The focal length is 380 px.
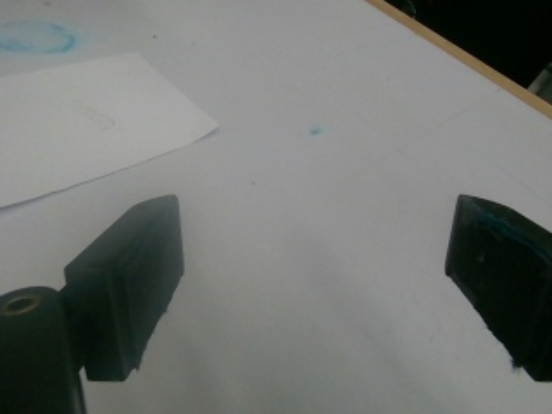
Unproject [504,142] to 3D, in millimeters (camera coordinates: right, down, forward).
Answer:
(204, -58, 327)

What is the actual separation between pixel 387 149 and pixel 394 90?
9.2 cm

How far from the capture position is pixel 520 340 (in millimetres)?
74

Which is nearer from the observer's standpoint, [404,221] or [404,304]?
[404,304]

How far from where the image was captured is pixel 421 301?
0.197 metres

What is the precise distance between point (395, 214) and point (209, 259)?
0.122 metres

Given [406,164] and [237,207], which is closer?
[237,207]

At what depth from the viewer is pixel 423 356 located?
0.579 ft

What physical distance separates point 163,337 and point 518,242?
13.3 cm

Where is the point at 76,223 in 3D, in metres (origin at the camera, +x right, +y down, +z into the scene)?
(-0.094, 0.008, 0.178)

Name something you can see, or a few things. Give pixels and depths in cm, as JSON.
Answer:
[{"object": "paper", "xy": [50, 130], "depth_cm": 21.2}]

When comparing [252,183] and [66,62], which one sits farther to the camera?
[66,62]

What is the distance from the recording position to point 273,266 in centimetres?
18.8

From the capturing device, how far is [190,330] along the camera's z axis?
158mm

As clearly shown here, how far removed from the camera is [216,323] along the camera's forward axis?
16.3cm

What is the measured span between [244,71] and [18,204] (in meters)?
0.188

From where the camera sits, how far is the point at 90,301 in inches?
2.67

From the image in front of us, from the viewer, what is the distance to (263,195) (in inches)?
8.56
